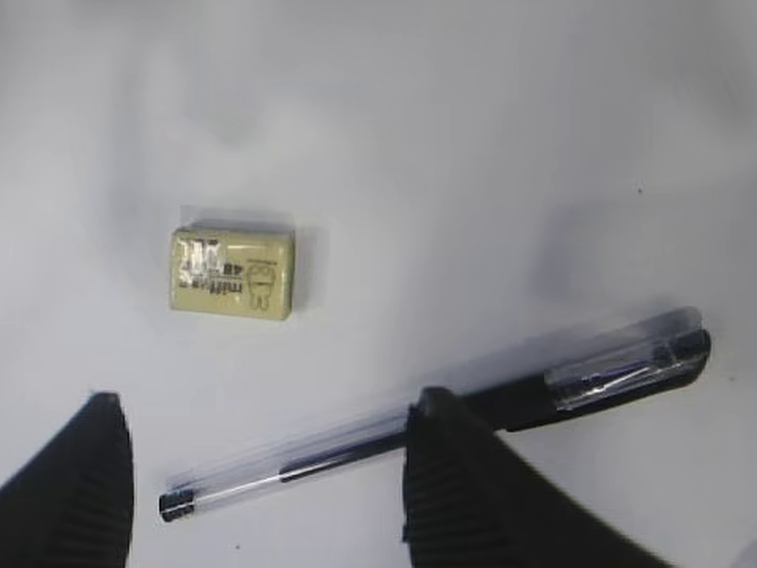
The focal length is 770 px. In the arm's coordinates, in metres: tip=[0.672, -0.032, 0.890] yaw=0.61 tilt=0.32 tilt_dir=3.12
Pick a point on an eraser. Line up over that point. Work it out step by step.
Eraser: pixel (235, 269)
Spot straight below the gripper: (348, 261)
Error right in the image ≈ -0.029 m
Error up in the image ≈ -0.001 m
Image right, in the arm's axes = (cos(yaw), sin(yaw)) = (cos(0.61), sin(0.61)) = (0.820, 0.573)
Image up, in the arm's axes = (-sin(yaw), cos(yaw)) = (-0.573, 0.820)
Move = error right × image right + error up × image up = -0.029 × (0.820, 0.573) + (-0.001) × (-0.573, 0.820) = (-0.023, -0.017) m
New position = tip + move = (0.672, -0.032) + (-0.023, -0.017) = (0.649, -0.049) m
Length of the move = √((-0.023)² + (-0.017)²) = 0.029 m
Lined up already (within 0.02 m)? 0.029 ≥ 0.02, so no
